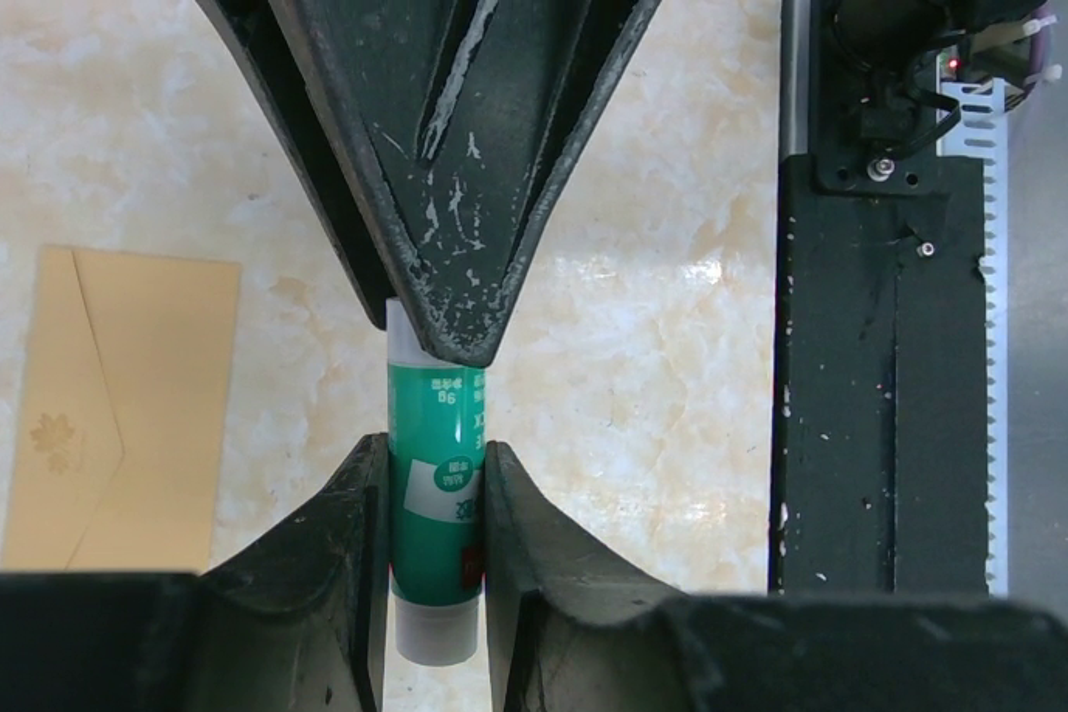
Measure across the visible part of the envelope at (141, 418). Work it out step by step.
Physical size ≈ 11.1 cm
Opposite edges: (22, 405), (222, 427)
Apparent size = √((222 - 22)² + (427 - 405)²) = 201 px
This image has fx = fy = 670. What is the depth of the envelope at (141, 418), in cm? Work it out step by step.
Depth = focal length · physical size / apparent size = 670 · 11.1 / 201 = 37.0 cm
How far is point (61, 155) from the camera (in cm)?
37.8
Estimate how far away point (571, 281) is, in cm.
38.2
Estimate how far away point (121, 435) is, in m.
0.365
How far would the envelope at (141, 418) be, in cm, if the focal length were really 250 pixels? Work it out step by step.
Depth = focal length · physical size / apparent size = 250 · 11.1 / 201 = 13.8 cm
